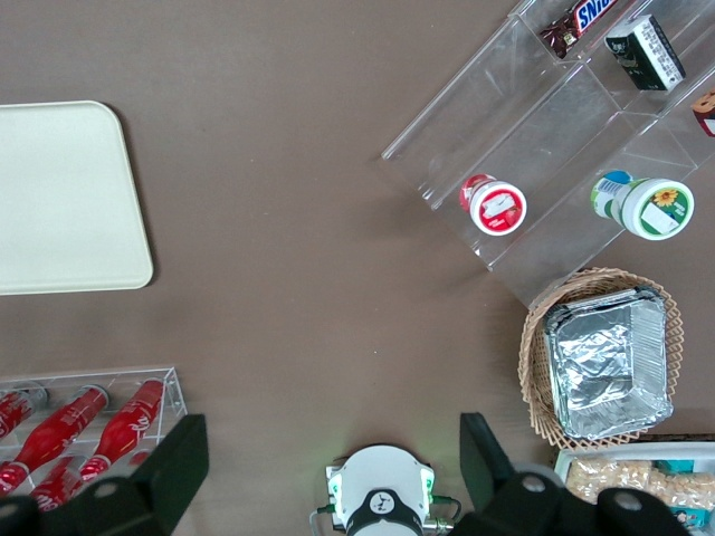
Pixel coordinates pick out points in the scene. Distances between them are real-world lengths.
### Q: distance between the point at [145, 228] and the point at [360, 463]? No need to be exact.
49 centimetres

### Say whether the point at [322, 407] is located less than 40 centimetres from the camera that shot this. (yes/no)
no

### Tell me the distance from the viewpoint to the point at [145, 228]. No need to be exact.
62 centimetres

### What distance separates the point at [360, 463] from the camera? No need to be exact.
73 centimetres

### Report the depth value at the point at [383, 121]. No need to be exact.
58 centimetres

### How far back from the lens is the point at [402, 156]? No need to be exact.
59 centimetres

